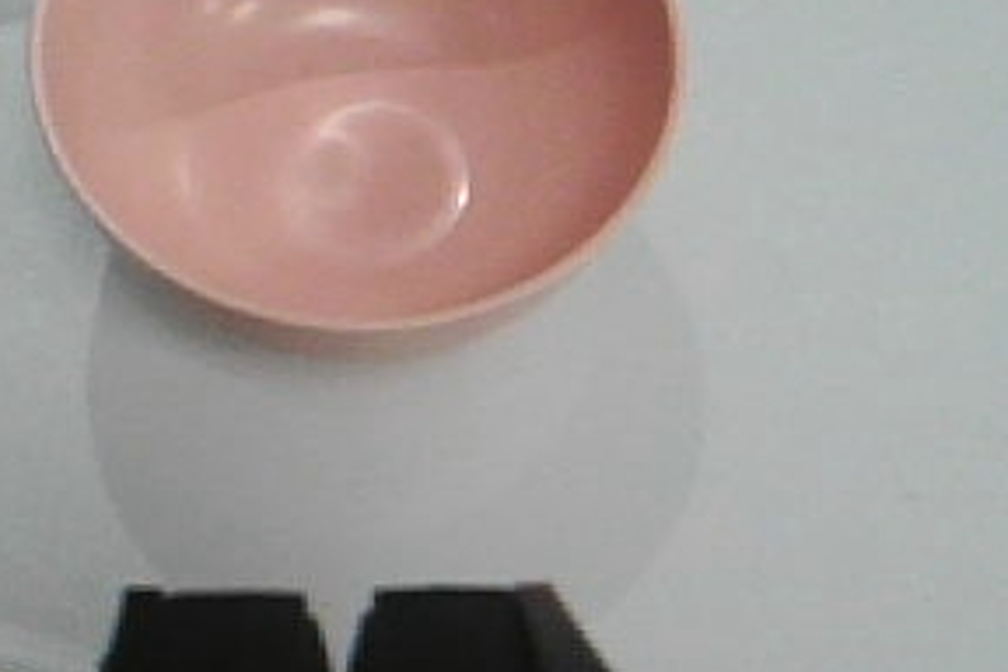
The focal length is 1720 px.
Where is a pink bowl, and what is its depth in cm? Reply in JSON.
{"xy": [355, 40], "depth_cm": 41.4}
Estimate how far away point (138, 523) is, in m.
0.367
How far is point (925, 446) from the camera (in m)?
0.377
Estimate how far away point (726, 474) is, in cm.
37.3
